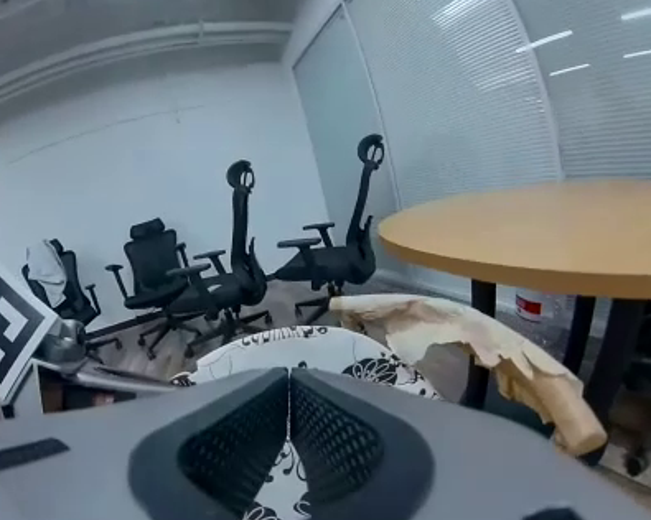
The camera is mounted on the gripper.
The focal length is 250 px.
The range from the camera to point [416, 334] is 0.30 m.
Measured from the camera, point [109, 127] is 1.70 m away.
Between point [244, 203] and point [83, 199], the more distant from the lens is point [83, 199].
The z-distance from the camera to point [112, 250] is 1.88 m.
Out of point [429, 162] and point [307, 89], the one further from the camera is point [307, 89].
